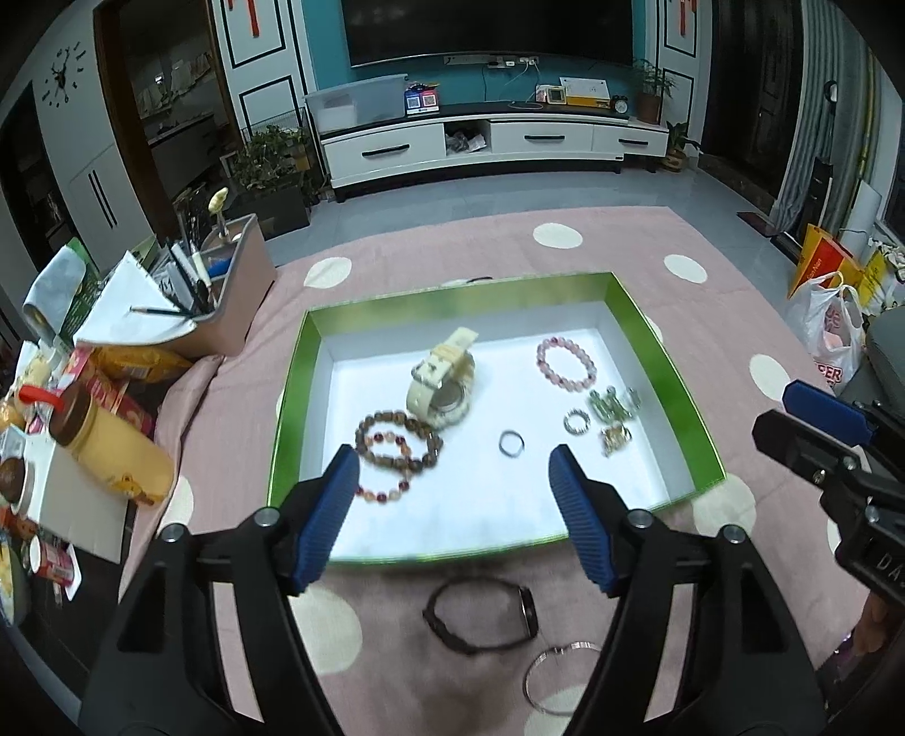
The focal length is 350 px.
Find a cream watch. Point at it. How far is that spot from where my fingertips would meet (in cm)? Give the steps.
Where the fingertips would meet: at (451, 449), depth ~ 13.1 cm
Cream watch: at (444, 402), depth ~ 27.3 cm
Ahead = object depth - fingertip depth = 27.3 - 13.1 = 14.2 cm
Right of the fingertips ~ -0.6 cm
Down from the fingertips ~ -0.1 cm
Total distance = sqrt(ahead**2 + right**2 + down**2) = sqrt(14.2**2 + (-0.6)**2 + (-0.1)**2) = 14.2 cm
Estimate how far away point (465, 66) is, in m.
1.408
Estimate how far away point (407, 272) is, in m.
0.421
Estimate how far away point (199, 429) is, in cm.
28.8
